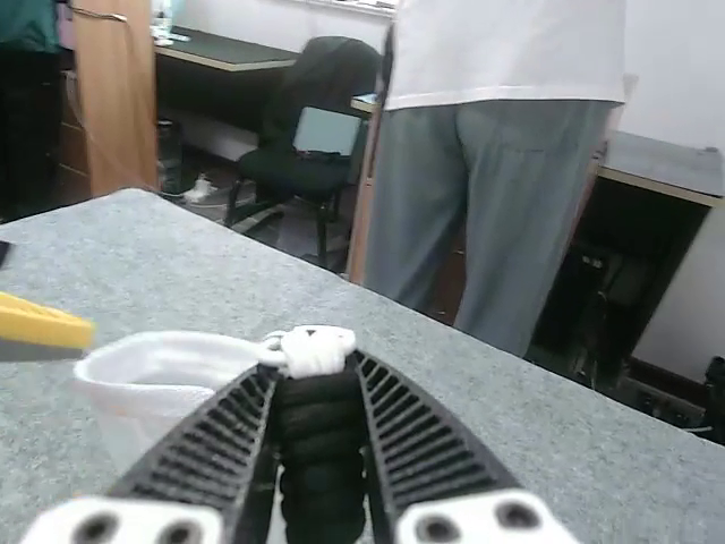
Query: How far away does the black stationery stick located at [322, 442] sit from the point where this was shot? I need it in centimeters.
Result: roughly 11.1 cm
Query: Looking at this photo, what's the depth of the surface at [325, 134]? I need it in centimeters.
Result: roughly 197.9 cm
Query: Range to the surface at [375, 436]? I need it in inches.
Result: roughly 3.8 in
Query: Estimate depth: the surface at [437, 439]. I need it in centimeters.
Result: roughly 9.5 cm
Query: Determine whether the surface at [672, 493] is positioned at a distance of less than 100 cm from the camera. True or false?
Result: true
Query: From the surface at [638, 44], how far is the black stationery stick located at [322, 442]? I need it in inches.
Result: roughly 67.4 in
